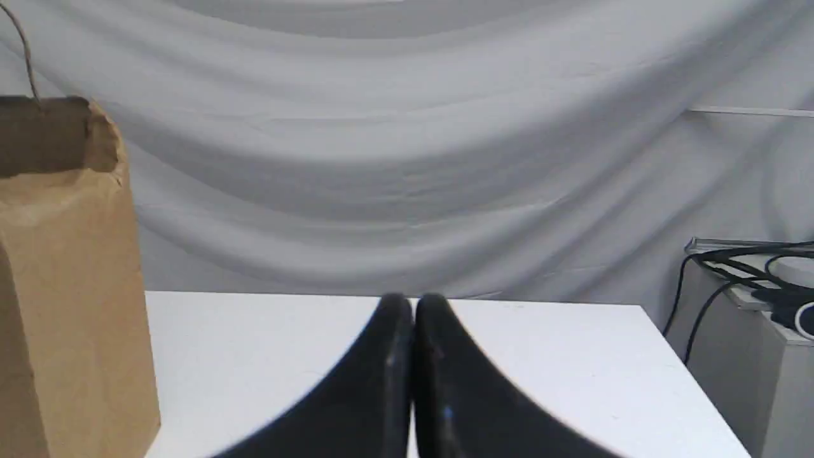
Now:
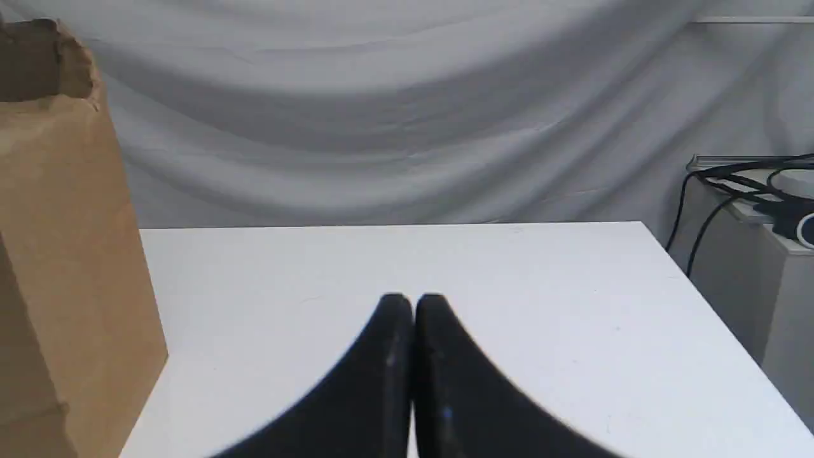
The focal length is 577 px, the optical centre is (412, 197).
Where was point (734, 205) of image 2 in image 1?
[732, 290]
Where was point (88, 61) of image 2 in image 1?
[115, 137]
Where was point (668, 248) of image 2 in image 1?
[665, 333]
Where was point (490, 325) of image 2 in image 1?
hidden
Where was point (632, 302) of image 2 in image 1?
[628, 390]
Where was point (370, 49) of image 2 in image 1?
[378, 122]
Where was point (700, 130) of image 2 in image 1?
[698, 214]
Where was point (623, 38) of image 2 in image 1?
[622, 122]
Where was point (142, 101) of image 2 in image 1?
[154, 161]
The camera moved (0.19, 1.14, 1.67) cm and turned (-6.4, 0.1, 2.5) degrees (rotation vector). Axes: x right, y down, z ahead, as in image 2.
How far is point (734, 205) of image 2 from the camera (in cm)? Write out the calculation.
Same point in image 1: (732, 290)
Lens distortion: small
Without the rotation = (732, 290) rotated by (6.4, -0.1, -2.5) degrees = (730, 211)
Shift in y = 211 - 205 = 6 px, too small to triangulate
Depth by eye ≈ 108.5 cm
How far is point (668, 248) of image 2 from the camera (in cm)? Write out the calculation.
Same point in image 1: (665, 333)
Lens distortion: small
Without the rotation = (665, 333) rotated by (6.4, -0.1, -2.5) degrees = (663, 256)
Shift in y = 256 - 248 = 8 px, too small to triangulate
Depth by eye ≈ 140.8 cm
